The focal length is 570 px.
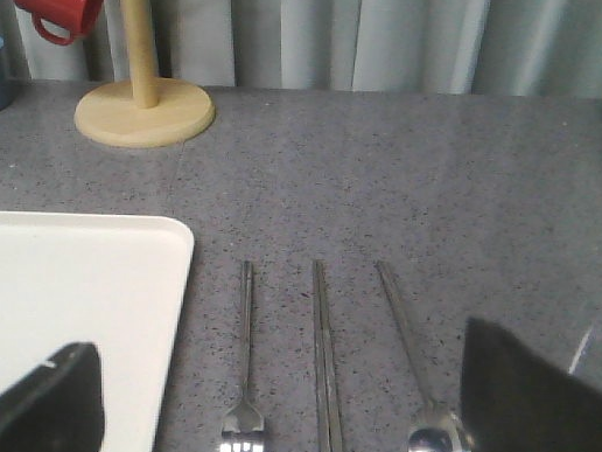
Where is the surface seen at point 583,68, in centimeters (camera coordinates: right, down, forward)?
(34.4, -19.2, 72.1)

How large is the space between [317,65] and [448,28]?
158mm

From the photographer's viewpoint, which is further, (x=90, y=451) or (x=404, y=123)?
(x=404, y=123)

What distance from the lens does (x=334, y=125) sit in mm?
633

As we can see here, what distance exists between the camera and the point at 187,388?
354mm

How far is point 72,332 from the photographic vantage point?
0.380 meters

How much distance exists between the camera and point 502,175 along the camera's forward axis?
56.7 cm

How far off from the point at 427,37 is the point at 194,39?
27.7 cm

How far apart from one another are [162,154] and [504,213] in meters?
0.326

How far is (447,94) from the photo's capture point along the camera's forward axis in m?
0.710

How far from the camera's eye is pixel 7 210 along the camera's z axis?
1.581 ft

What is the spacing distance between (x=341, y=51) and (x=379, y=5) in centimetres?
7.4

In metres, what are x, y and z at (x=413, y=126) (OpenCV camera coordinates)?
(0.124, -0.109, 0.640)

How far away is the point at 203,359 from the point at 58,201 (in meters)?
0.222

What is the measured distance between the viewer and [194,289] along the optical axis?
422mm

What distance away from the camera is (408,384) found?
366mm

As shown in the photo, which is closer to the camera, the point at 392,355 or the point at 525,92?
the point at 392,355

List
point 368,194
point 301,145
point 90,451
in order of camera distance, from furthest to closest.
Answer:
point 301,145 → point 368,194 → point 90,451

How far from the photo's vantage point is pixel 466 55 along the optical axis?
690 millimetres

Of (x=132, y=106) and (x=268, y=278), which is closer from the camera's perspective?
(x=268, y=278)

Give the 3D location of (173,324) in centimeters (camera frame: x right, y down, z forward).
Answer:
(-8.4, 6.5, 37.7)

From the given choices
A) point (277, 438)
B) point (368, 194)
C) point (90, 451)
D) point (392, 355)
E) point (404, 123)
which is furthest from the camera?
point (404, 123)

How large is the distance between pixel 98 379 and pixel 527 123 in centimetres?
63.5
